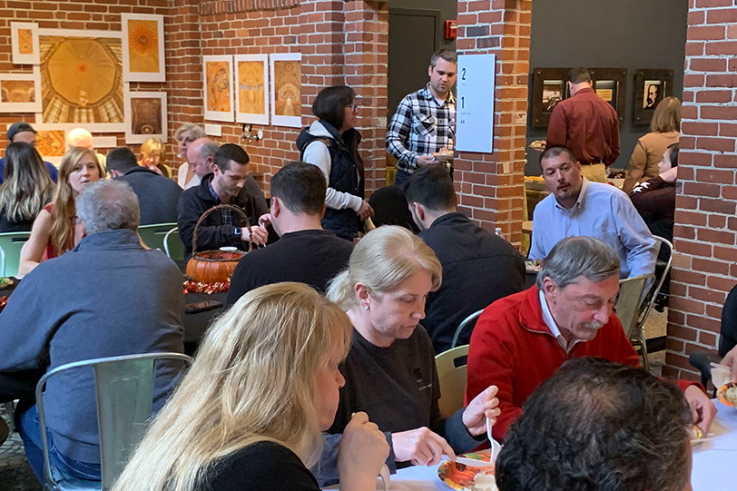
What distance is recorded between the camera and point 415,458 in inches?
96.0

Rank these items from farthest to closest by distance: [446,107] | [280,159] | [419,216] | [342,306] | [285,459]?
[280,159]
[446,107]
[419,216]
[342,306]
[285,459]

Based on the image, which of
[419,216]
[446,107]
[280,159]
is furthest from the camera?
[280,159]

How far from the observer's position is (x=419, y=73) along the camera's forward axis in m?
9.60

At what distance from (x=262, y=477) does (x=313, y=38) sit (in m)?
6.75

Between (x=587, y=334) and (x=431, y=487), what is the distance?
818mm

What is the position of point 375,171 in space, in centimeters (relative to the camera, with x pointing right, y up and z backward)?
(5, 57, -781)

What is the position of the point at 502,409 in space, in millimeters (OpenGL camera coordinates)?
(378, -465, -2782)

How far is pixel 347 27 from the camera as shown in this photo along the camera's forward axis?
306 inches

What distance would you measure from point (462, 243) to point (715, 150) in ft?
5.88

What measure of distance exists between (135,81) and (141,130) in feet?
1.61

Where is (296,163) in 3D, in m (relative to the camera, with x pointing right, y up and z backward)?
(-0.31, 0.35, -4.34)

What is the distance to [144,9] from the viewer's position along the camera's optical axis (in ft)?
33.4

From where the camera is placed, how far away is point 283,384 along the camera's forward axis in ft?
5.75

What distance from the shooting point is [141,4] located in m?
10.2

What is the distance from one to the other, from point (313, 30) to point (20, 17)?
3.19m

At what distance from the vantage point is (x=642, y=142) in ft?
28.8

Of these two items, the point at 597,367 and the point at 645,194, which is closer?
the point at 597,367

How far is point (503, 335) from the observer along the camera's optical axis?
2.90 metres

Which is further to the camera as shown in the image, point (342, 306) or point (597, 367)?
point (342, 306)

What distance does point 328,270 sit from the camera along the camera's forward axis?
3.92 metres

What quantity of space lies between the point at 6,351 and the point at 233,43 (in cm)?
656

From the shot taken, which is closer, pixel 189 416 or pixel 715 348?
pixel 189 416
